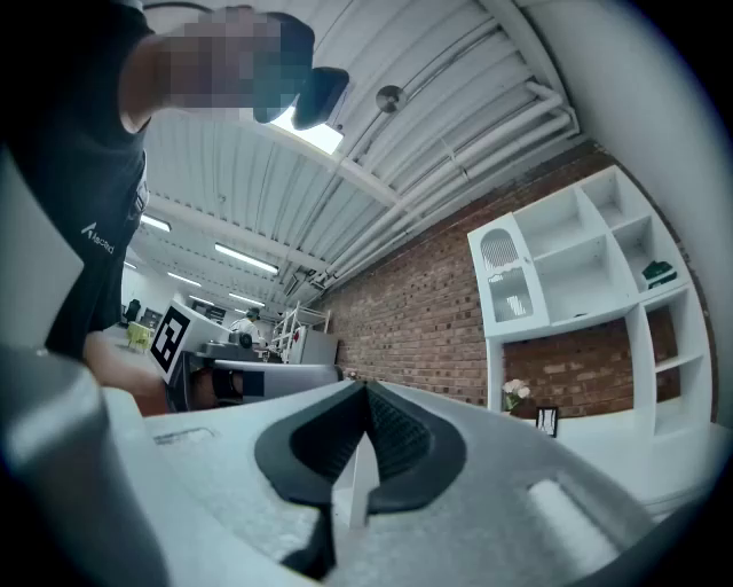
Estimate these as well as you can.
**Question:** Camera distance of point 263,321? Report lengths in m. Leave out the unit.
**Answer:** 4.99

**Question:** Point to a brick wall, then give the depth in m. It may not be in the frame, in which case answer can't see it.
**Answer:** 412,315, 1.67 m

